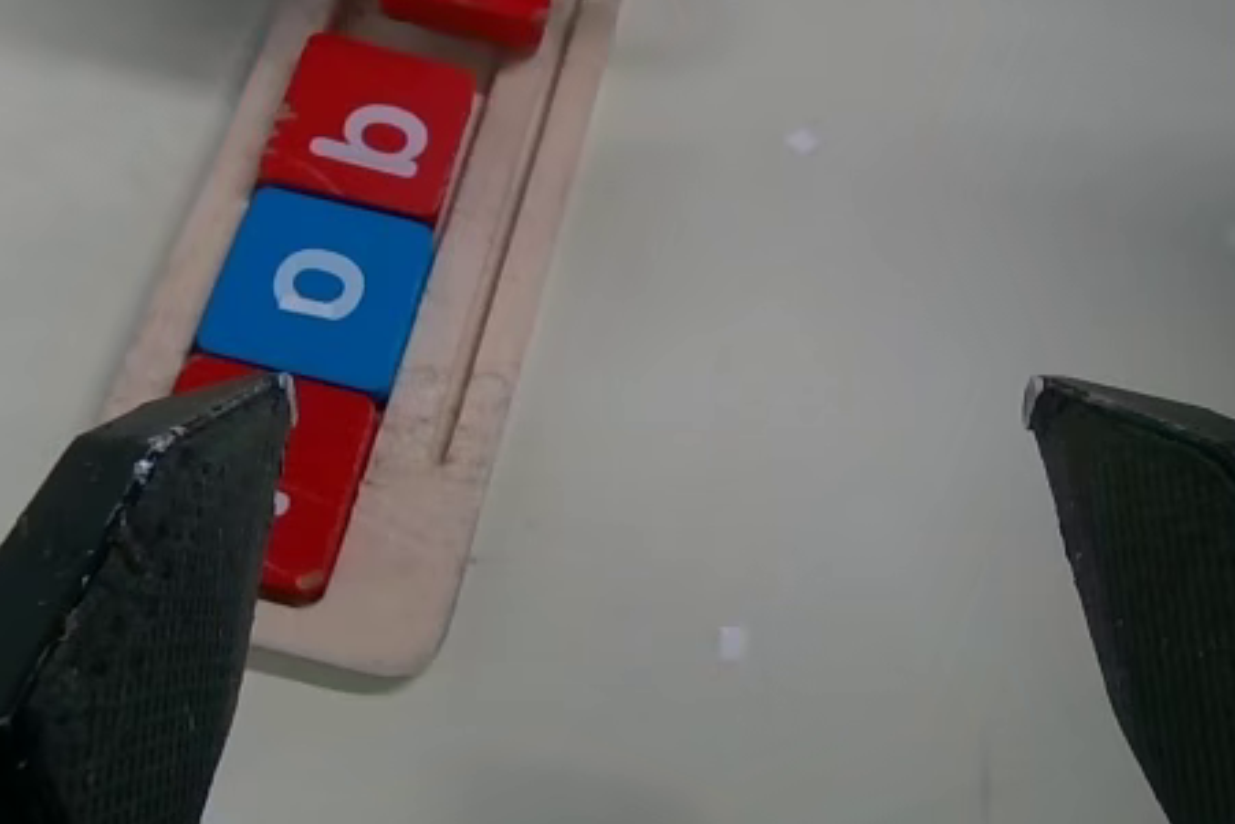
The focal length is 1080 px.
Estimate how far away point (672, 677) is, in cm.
15.9
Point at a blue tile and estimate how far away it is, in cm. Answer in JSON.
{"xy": [319, 291], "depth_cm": 17.1}
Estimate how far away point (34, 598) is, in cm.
6.3
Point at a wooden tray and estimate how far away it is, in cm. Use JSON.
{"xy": [379, 625], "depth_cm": 15.6}
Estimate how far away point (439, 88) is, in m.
0.188
